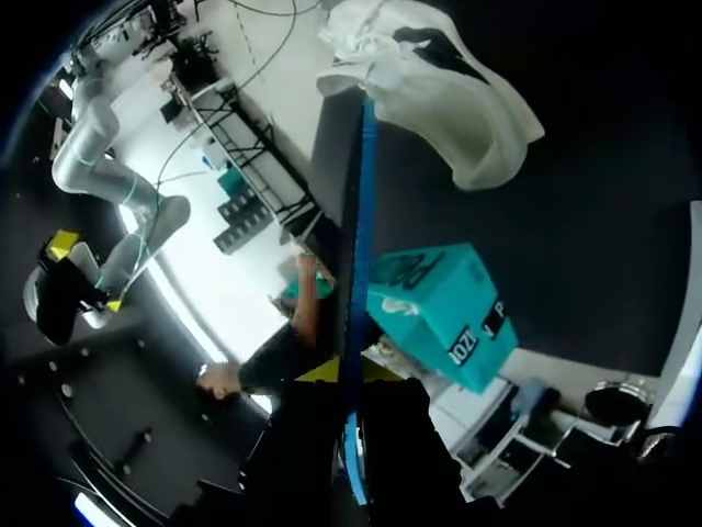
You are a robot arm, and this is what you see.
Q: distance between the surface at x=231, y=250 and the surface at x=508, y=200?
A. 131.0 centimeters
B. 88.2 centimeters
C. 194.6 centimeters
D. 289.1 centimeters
D

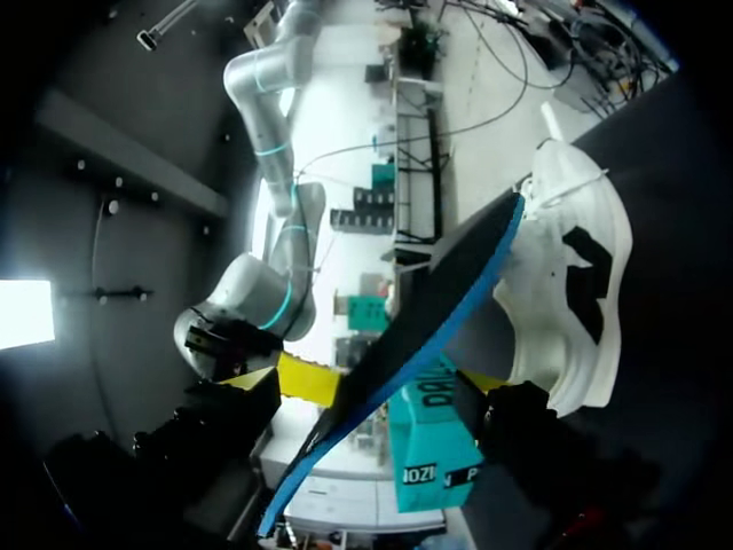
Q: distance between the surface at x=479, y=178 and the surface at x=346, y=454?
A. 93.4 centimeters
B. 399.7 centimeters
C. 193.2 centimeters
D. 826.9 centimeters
B

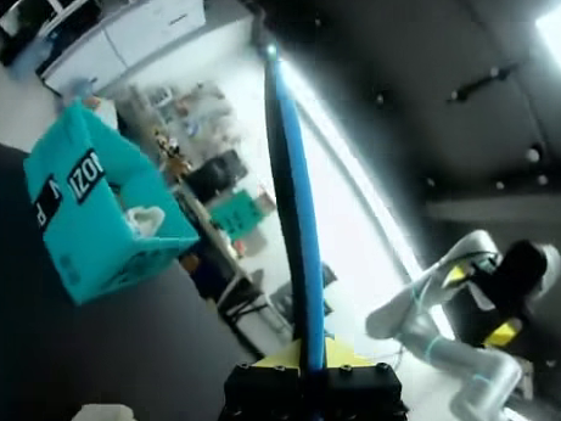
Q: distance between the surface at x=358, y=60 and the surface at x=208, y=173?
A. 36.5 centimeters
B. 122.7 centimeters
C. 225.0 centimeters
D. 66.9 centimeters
C

